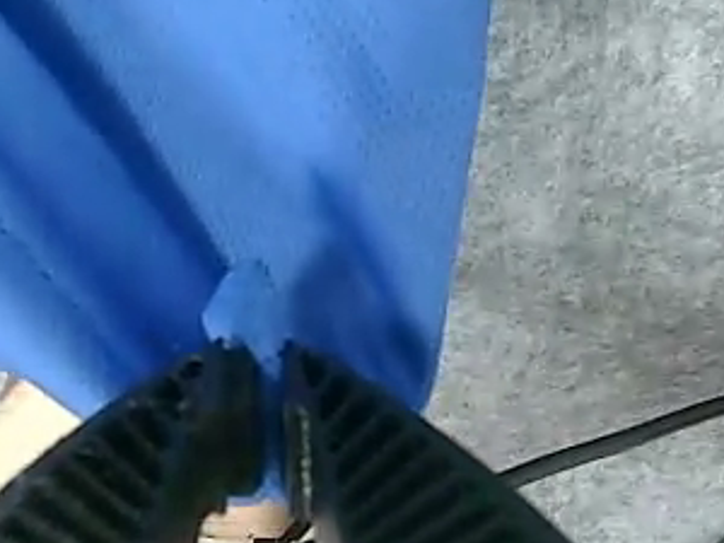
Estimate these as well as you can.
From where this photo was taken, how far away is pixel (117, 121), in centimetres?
17.2 centimetres

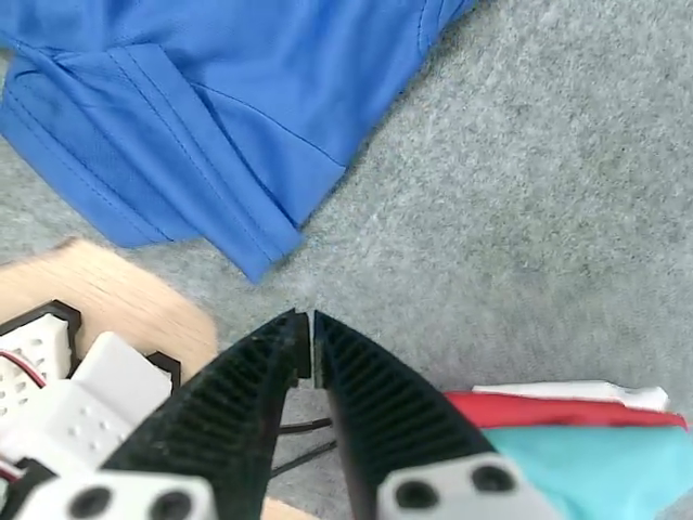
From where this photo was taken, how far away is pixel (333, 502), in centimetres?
30.2 centimetres

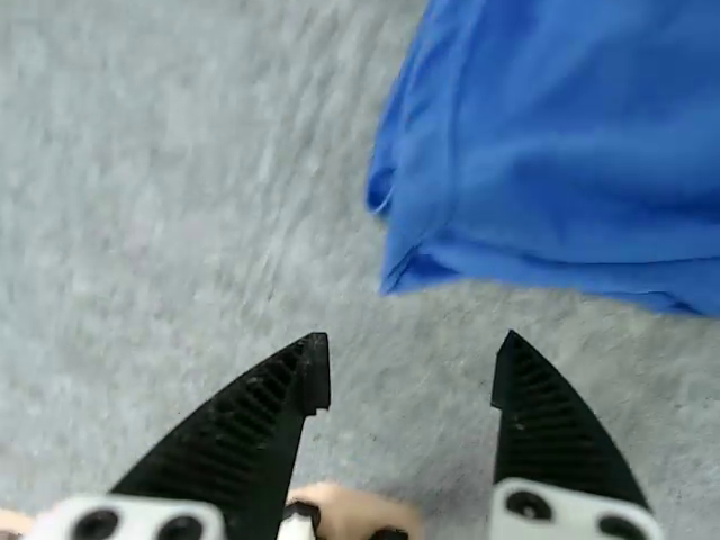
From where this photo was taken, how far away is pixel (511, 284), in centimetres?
21.6 centimetres

